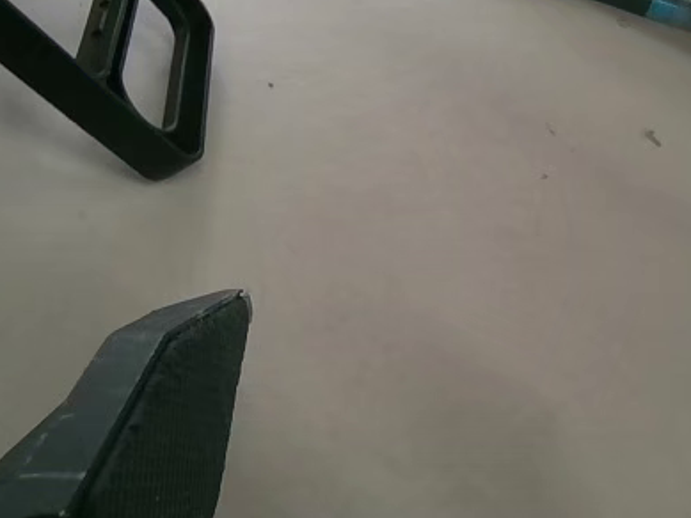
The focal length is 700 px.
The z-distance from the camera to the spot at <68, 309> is 15.6 cm.
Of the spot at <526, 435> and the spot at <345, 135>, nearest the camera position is the spot at <526, 435>.
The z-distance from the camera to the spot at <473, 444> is 14.4 cm.
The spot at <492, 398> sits 15.1 cm from the camera.
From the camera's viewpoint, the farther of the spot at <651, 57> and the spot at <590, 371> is the spot at <651, 57>.
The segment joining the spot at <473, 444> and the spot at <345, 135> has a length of 10.0 cm.
